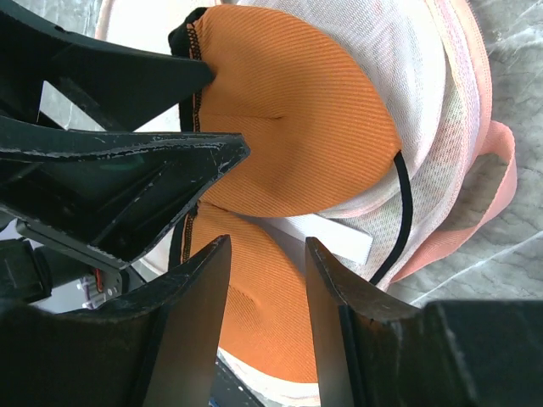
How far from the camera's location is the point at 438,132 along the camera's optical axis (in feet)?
0.496

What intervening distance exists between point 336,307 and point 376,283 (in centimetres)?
12.9

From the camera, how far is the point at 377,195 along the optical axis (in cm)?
17.3

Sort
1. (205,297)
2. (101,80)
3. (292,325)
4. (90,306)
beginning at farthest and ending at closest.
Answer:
(90,306)
(292,325)
(101,80)
(205,297)

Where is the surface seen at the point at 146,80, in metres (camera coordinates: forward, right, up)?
(0.198, -0.079, 0.072)

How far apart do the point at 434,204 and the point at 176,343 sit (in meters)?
0.137

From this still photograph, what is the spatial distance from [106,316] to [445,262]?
179 millimetres

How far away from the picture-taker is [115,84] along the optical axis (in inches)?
7.59

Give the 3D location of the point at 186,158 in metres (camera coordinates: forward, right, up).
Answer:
(0.148, -0.041, 0.019)

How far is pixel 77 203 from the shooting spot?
0.461 feet

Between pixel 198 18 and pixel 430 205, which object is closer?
pixel 430 205

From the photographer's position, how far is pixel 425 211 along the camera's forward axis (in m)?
0.168

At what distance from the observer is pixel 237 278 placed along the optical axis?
0.233 metres

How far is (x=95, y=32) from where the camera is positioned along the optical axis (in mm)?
357

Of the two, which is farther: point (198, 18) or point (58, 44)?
point (198, 18)

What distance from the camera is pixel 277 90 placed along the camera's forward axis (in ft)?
0.617

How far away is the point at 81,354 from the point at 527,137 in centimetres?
18.3
